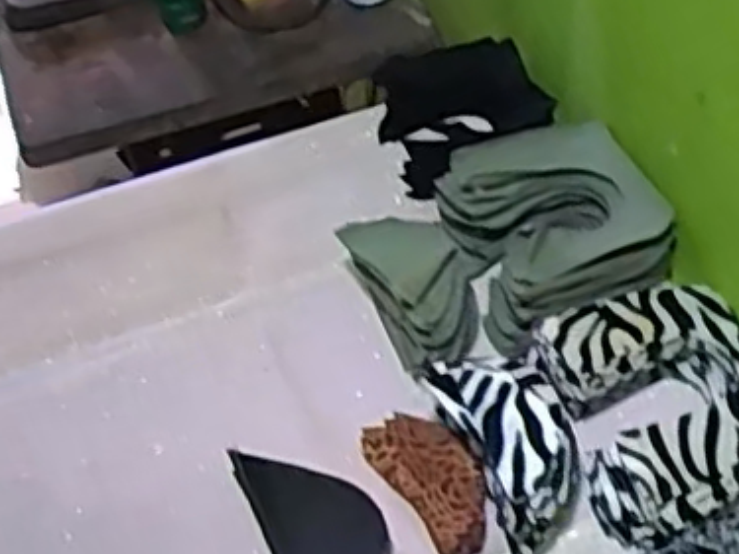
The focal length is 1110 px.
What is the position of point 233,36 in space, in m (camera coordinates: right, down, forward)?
(-0.128, -0.228, 1.073)

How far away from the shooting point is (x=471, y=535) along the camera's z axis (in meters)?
0.686

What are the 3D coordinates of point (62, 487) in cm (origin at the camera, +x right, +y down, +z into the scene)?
(-20.7, 14.3, 76.7)

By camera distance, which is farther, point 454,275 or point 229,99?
point 229,99

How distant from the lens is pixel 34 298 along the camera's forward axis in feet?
2.918

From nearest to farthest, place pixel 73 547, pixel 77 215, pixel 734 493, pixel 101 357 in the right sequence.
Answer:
pixel 734 493, pixel 73 547, pixel 101 357, pixel 77 215

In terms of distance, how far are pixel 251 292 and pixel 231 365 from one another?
0.072m

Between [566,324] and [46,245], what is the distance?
1.387 feet

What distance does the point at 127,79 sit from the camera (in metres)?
1.069

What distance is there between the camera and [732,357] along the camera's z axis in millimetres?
708

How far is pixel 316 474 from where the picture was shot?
72.5cm

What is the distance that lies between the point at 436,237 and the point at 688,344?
0.606ft

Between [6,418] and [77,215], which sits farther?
[77,215]

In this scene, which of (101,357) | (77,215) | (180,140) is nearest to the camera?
(101,357)

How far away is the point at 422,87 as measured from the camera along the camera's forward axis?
0.953 meters

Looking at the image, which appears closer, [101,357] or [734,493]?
[734,493]

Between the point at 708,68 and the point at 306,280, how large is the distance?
1.126ft

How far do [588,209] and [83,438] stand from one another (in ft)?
1.310

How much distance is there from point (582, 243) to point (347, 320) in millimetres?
181

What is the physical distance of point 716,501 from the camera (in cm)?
64.7

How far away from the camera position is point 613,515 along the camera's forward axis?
0.677 metres

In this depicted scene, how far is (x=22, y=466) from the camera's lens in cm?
77.7

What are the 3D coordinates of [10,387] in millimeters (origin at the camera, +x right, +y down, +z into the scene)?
(-255, 79, 817)
